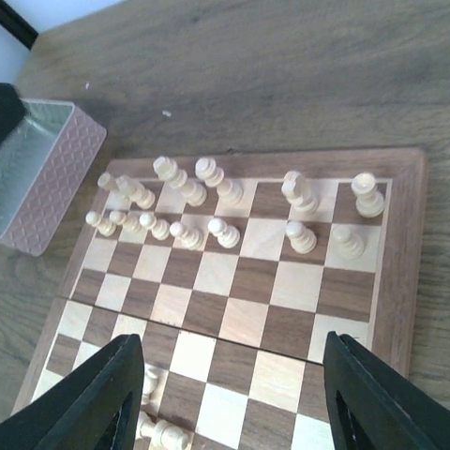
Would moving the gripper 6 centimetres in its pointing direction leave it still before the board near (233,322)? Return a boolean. true
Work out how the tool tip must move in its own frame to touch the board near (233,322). right: 0.1 centimetres, down: 9.0 centimetres, forward: 12.1 centimetres
